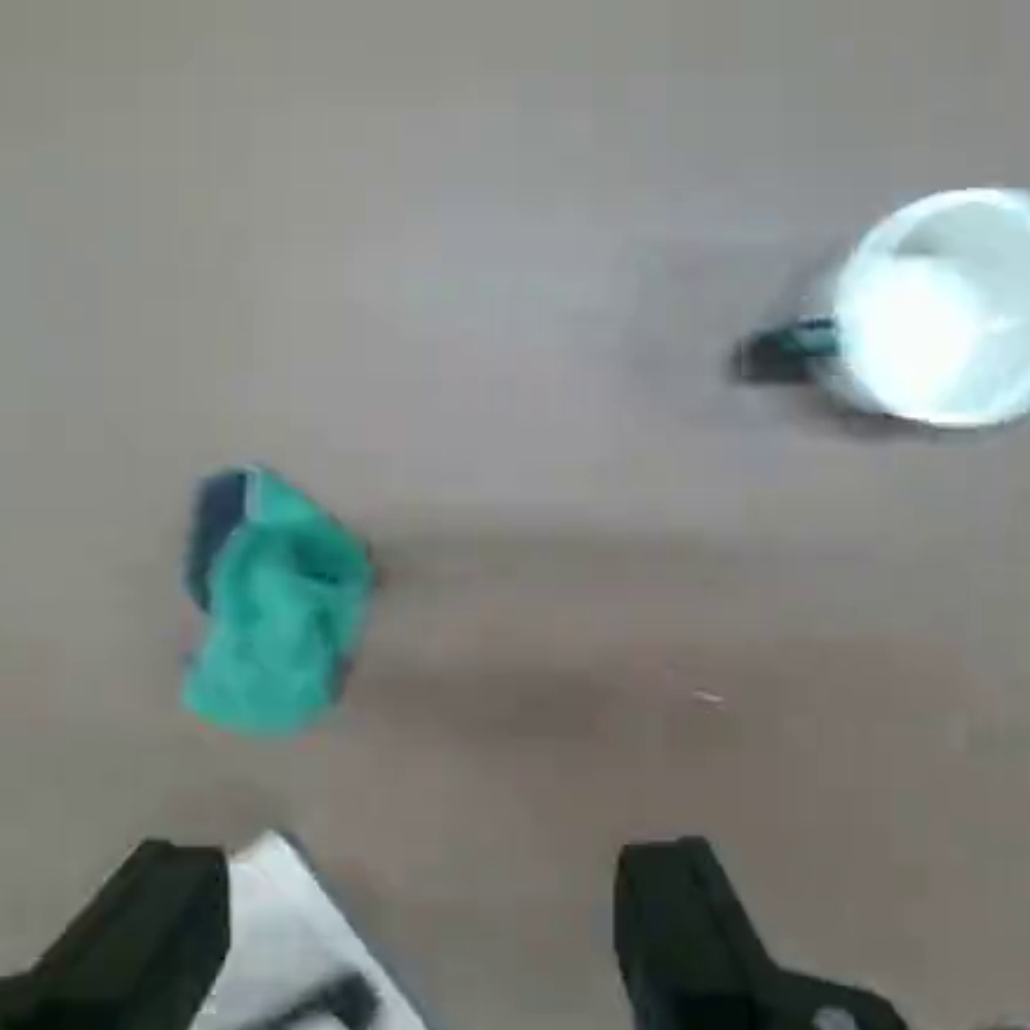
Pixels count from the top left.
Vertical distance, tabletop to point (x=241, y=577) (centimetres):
4
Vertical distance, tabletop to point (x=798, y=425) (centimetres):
0
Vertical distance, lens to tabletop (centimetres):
48
